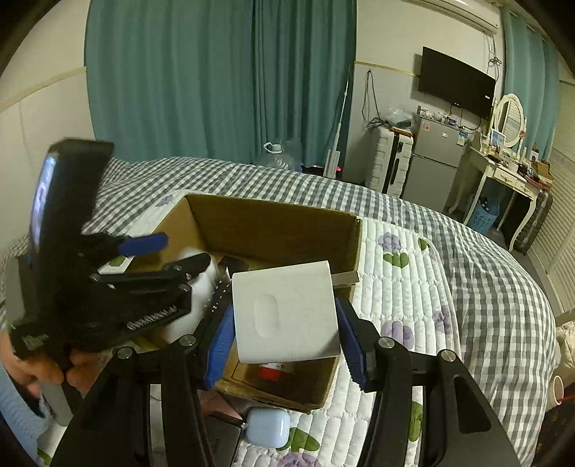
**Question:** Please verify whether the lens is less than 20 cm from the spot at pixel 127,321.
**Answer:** Yes.

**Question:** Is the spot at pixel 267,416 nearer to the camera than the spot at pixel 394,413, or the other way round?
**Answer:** The spot at pixel 394,413.

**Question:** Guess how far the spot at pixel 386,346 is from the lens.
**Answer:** Approximately 6.9 cm.

